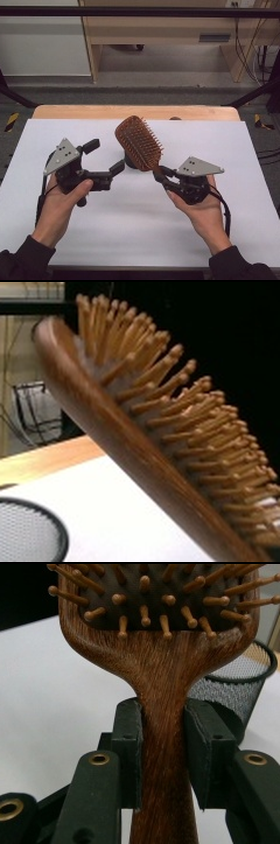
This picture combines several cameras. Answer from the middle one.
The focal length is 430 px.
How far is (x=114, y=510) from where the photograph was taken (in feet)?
1.584

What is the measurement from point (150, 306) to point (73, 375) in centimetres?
149.0

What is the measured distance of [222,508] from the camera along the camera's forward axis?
15.1 cm

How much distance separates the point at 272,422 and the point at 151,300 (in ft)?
1.976

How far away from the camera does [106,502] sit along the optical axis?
0.497 meters

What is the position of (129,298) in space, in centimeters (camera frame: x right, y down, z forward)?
(-3.8, -43.6, 152.1)

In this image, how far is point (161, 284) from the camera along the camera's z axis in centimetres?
151.9

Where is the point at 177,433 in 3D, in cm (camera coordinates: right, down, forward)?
(1.2, 0.4, 14.0)

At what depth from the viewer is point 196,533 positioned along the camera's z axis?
0.149m

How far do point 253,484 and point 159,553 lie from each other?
0.293 m

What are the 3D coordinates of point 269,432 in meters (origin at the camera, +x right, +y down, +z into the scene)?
(0.408, 0.032, 1.389)

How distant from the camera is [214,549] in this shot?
0.498 ft

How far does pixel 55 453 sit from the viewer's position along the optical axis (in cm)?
61.8

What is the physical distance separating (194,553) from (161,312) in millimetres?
1241

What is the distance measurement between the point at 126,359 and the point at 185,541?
0.352 metres

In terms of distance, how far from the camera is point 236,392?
1.441m

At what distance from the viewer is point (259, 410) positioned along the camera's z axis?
1.398m

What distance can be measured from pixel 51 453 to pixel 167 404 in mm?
501
